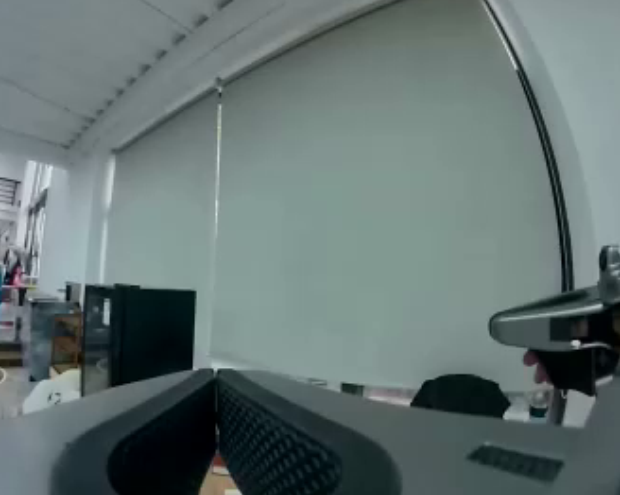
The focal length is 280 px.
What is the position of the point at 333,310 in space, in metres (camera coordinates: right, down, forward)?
(0.112, 0.287, 1.331)

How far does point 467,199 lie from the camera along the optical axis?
114.2 cm

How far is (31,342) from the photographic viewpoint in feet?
5.679

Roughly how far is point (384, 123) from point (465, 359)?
1.040 metres

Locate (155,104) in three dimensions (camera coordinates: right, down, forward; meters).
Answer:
(-1.240, -1.237, 2.001)

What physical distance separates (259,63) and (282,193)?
94.6cm

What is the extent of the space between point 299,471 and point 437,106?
1433 mm

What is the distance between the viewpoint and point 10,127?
1.949 meters

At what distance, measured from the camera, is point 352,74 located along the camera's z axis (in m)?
1.382

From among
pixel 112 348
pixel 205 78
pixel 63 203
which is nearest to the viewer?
pixel 112 348

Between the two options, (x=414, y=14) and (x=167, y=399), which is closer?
(x=167, y=399)

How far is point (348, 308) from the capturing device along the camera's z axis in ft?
4.277

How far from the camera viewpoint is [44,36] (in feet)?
3.771

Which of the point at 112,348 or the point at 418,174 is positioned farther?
the point at 418,174

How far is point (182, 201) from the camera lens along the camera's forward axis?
1.886 meters

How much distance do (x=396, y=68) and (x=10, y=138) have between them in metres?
4.069

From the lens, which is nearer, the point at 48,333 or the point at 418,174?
the point at 418,174

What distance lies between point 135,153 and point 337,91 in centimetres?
202.8

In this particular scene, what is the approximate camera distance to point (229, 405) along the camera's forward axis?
9.4cm

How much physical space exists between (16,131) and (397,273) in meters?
4.155

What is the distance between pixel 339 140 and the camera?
1393 mm

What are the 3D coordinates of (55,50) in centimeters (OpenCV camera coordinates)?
(-181.4, -156.1, 130.7)

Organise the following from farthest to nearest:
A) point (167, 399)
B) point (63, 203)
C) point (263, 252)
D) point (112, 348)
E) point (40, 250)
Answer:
point (40, 250)
point (63, 203)
point (263, 252)
point (112, 348)
point (167, 399)
